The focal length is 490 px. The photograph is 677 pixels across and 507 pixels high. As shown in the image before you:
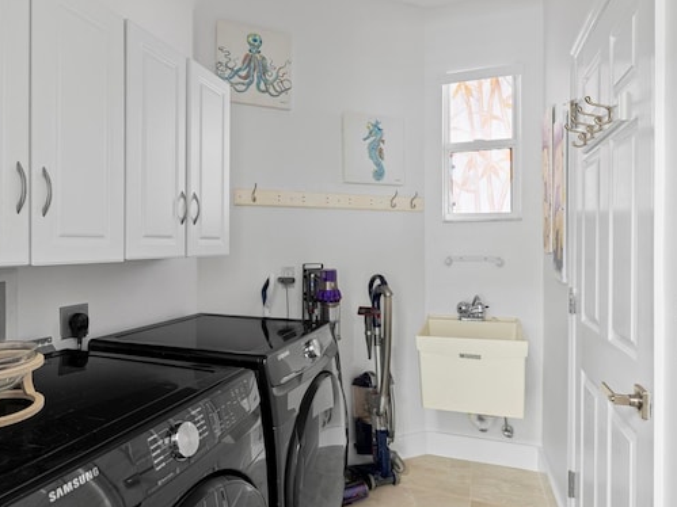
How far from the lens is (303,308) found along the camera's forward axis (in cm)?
289

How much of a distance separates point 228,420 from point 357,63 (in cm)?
252

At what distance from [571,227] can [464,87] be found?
1.65 meters

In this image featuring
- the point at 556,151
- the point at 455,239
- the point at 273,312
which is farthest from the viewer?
the point at 455,239

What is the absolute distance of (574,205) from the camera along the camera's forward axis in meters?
2.07

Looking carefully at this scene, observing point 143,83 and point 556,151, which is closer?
point 143,83

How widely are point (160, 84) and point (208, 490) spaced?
4.39 feet

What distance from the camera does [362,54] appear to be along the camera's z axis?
10.3ft

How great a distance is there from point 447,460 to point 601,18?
2.69 meters

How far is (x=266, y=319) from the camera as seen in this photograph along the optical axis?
90.0 inches

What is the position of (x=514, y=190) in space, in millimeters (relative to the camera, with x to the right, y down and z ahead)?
(1153, -418, 3292)

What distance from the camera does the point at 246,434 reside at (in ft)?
4.52

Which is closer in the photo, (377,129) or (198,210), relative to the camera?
(198,210)

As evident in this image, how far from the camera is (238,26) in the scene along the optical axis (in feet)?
8.93

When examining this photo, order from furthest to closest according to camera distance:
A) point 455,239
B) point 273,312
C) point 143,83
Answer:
1. point 455,239
2. point 273,312
3. point 143,83

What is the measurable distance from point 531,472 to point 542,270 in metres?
1.26

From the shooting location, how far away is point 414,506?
269cm

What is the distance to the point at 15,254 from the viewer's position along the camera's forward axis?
1.10 m

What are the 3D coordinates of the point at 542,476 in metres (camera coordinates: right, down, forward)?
(1.22, 1.34, 3.06)

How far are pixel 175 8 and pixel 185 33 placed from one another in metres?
0.12

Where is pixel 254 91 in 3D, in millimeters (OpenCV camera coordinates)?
(-489, -938, 2775)

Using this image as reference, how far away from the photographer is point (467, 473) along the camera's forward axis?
310 cm
